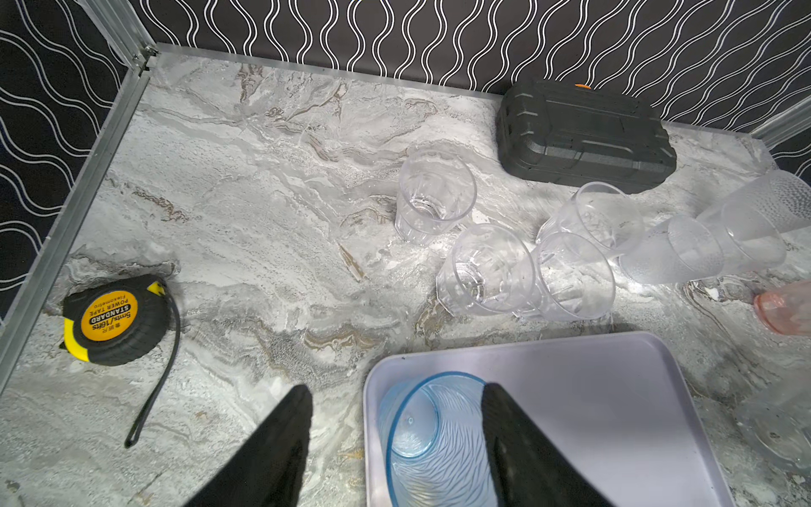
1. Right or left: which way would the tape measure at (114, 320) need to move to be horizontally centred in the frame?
right
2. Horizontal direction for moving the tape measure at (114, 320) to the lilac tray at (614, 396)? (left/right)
right
